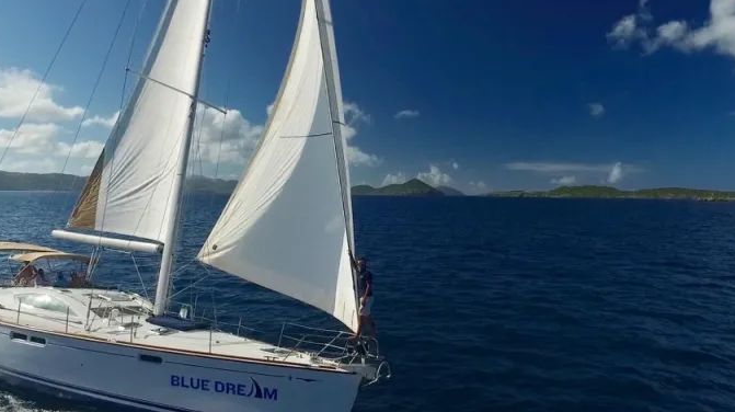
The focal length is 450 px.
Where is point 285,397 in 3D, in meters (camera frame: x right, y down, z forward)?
(-2.02, 4.66, 11.02)

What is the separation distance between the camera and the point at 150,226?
532 inches

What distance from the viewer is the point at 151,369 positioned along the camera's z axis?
11495 mm

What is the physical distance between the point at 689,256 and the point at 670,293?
17.9m

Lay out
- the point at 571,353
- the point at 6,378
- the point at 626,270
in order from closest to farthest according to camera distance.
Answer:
the point at 6,378
the point at 571,353
the point at 626,270

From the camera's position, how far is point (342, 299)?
35.2 feet

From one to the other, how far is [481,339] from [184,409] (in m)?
11.9

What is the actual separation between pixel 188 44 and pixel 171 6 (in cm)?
151

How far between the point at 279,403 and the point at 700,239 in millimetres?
62208

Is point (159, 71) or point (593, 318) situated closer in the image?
point (159, 71)

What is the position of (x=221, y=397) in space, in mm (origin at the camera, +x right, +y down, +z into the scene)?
(-3671, 4797, 11251)

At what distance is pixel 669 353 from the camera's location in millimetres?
18001

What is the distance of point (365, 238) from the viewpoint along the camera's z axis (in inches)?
2130

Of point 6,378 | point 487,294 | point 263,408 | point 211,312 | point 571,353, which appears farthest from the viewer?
point 487,294

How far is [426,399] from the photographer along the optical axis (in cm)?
1373

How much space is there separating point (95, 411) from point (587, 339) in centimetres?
1794

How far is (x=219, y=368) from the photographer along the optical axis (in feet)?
36.5

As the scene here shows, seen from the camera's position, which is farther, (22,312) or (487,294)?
(487,294)

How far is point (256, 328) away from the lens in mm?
19317

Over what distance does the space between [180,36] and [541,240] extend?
158 ft

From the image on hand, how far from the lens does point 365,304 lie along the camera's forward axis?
38.5 feet

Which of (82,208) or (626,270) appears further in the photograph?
(626,270)

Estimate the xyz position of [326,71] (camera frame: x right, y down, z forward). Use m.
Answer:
(-0.97, -3.17, 10.67)
